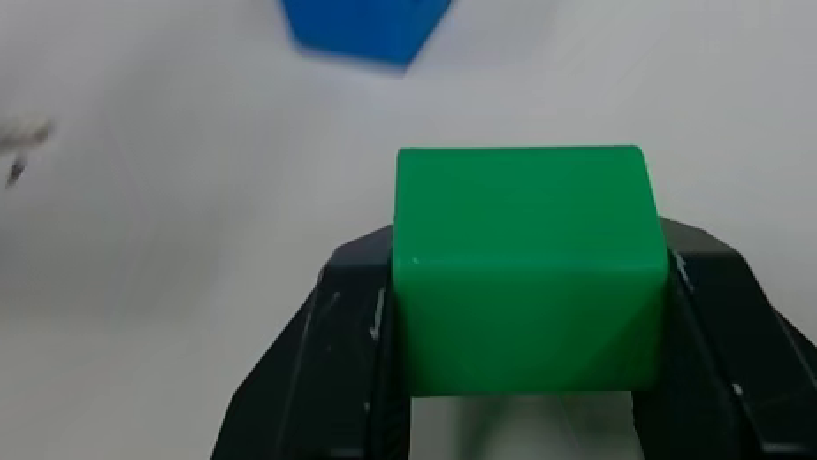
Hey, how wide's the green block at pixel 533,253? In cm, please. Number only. 2.9
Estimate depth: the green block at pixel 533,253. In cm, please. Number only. 7.3
